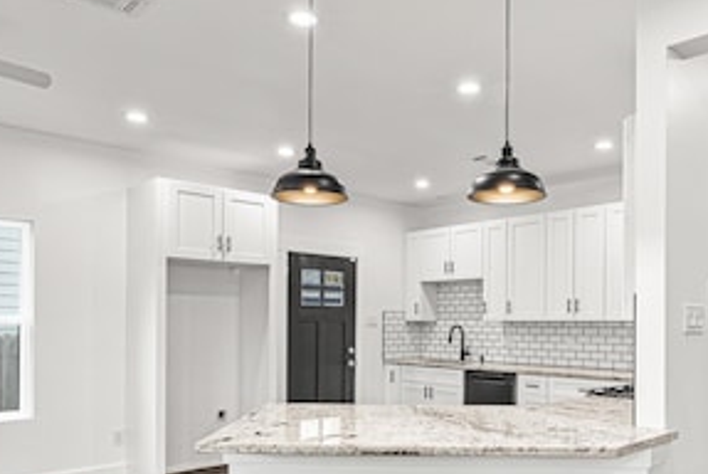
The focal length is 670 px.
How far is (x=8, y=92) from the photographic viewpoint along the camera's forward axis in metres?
4.40

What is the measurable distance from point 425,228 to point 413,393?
1924mm

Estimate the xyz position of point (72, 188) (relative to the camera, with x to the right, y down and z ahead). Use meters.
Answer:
(-2.12, -0.33, 5.36)

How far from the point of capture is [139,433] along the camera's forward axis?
5.24 meters

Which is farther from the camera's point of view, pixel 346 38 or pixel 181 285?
pixel 181 285

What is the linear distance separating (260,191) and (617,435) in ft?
15.3

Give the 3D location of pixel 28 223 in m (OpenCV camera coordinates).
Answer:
(-2.38, -0.07, 5.16)

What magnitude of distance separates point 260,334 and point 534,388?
2539 millimetres

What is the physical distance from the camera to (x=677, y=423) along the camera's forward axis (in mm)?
2624

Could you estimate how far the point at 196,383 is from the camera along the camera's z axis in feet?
19.4

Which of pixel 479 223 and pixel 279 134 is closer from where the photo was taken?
pixel 279 134

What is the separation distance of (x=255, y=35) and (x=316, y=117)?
1290 millimetres

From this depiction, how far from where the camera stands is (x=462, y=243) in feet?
22.8

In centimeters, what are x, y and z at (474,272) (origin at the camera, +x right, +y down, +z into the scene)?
(126, 39, 682)

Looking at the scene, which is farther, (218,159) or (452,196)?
(452,196)

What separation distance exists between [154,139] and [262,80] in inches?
65.9

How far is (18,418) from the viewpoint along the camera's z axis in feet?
16.2

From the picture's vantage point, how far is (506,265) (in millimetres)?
6486

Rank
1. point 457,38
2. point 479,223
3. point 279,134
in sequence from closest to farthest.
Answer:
1. point 457,38
2. point 279,134
3. point 479,223

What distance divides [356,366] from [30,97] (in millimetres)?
3913

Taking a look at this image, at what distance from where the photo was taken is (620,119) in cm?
458

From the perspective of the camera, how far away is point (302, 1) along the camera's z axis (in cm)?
309

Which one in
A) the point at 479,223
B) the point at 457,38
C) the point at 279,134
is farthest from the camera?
the point at 479,223
